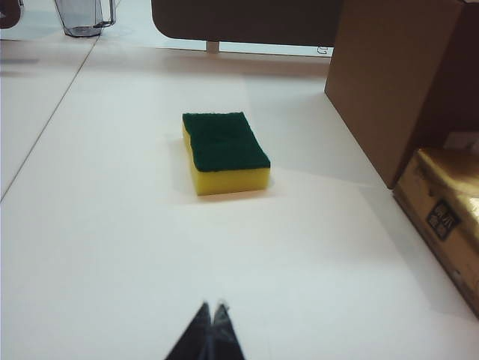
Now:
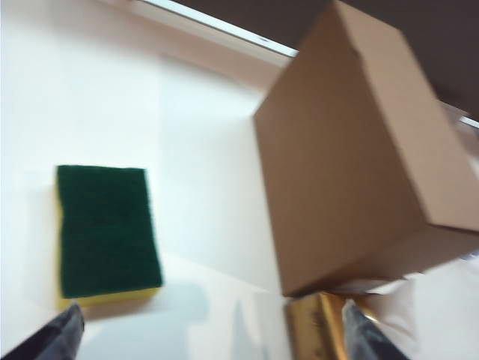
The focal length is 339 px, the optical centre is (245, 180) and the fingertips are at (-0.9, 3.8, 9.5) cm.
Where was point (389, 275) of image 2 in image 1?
out of view
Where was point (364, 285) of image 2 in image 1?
[467, 139]
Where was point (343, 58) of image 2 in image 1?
out of view
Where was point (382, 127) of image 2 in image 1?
out of view
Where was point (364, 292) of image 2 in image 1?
[468, 146]
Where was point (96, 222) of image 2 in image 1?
[213, 138]
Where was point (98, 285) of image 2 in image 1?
[222, 165]
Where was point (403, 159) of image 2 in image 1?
out of view
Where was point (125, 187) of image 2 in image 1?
[231, 122]
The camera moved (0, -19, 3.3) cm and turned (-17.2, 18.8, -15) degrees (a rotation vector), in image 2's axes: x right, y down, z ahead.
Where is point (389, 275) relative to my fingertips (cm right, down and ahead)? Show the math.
Match in image 1: out of view, so can't triangulate
Depth ~ 30.0 cm
Right of the camera ~ 12.6 cm
Down from the camera ~ 8.3 cm
Offset = (right, down, depth) - fingertips = (12.6, 8.3, 30.0) - (-0.9, 3.8, 9.5) = (13.5, 4.5, 20.5) cm
Between the fingers? no
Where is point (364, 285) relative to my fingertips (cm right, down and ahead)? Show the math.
Match in image 1: (467, 139)
Lens distortion: small
Without the rotation = (467, 139) rotated by (17.2, -18.8, 15) degrees = (355, 85)
Parallax in y = 85 - 285 = -200 px
Pixels from centre = 85 - 180 = -95 px
Depth = (focal length * move down - pixels from centre * move ahead) / parallax = (339 * (-19) - (-95) * 3.3) / (-200) = (-6441 - (-313.5)) / (-200) = -6127.5 / (-200) = 30.6 cm
Right of the camera = (x - centre x) * depth / focal length = (364 - 245) * 30.6 / 339 = 10.7 cm
Down from the camera = (y - centre y) * depth / focal length = (285 - 180) * 30.6 / 339 = 9.5 cm
Offset = (right, down, depth) - fingertips = (10.7, 9.5, 30.6) - (-0.9, 3.8, 9.5) = (11.6, 5.7, 21.1) cm
Between the fingers? no
